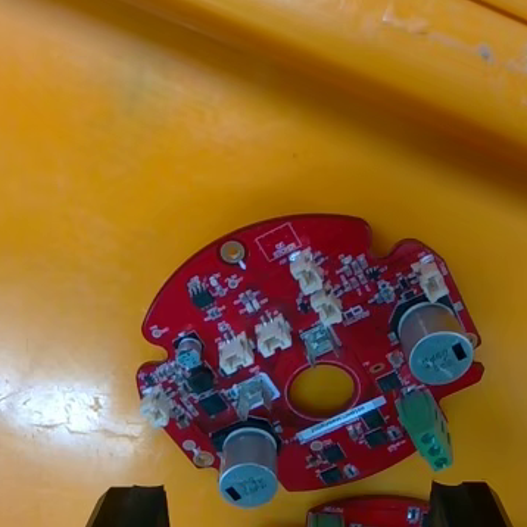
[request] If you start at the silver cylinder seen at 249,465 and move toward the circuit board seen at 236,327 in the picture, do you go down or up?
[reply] Up
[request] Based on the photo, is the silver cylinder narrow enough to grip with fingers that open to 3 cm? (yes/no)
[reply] Yes
